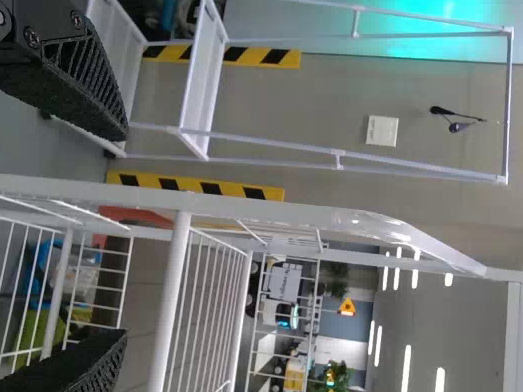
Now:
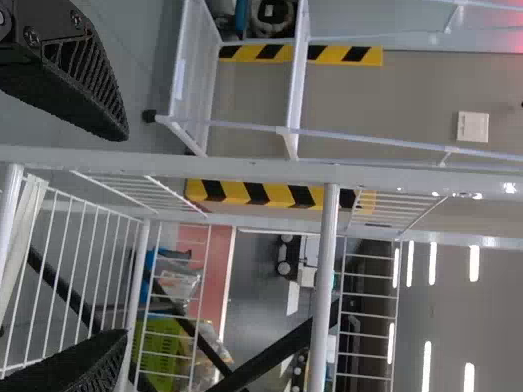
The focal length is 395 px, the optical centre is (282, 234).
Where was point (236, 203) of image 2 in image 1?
hidden
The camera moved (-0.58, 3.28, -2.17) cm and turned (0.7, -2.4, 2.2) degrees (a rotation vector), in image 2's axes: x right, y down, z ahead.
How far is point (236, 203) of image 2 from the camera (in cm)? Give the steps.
In image 1: hidden, so can't triangulate
Depth ~ 172.0 cm
